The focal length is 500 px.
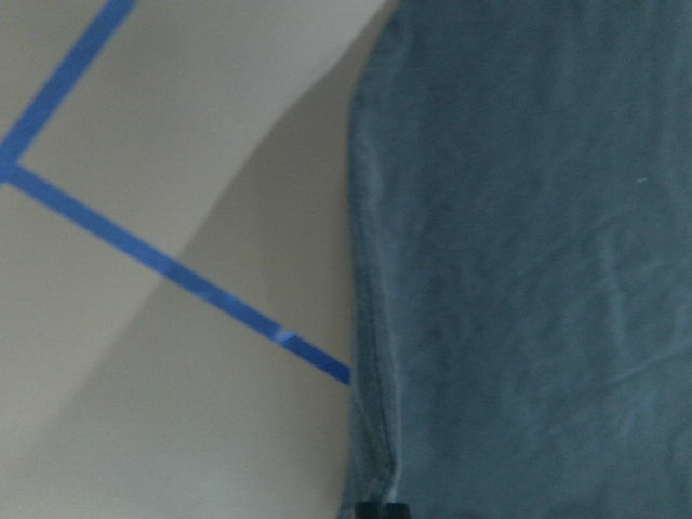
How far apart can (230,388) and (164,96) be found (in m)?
0.158

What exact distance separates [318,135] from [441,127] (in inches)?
2.80

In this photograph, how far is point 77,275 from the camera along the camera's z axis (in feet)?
0.803

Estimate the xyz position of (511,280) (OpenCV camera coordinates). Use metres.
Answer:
(0.103, 0.011, 0.312)

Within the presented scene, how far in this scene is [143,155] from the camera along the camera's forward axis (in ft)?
0.805

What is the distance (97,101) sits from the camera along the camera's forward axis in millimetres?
235

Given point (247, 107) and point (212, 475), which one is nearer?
point (247, 107)

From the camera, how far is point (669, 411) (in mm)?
362

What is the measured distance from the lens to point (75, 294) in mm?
246

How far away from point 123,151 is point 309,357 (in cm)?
14.7

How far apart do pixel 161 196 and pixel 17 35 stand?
9.1 cm

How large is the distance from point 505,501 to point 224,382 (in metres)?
0.196

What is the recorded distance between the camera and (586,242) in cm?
33.4

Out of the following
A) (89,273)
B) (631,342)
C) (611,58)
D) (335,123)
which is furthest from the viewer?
(631,342)

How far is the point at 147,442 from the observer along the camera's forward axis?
272mm

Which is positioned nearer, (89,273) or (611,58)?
(89,273)

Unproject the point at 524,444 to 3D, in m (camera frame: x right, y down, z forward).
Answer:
(0.114, 0.117, 0.323)

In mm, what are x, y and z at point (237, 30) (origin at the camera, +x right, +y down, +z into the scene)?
(-54, -115, 249)

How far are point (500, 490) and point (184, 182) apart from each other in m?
0.268

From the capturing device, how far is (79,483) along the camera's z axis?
264 mm

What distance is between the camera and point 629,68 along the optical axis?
1.077ft

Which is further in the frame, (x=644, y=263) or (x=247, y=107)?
(x=644, y=263)

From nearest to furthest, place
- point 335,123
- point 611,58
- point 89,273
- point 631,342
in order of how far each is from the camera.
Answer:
1. point 89,273
2. point 335,123
3. point 611,58
4. point 631,342
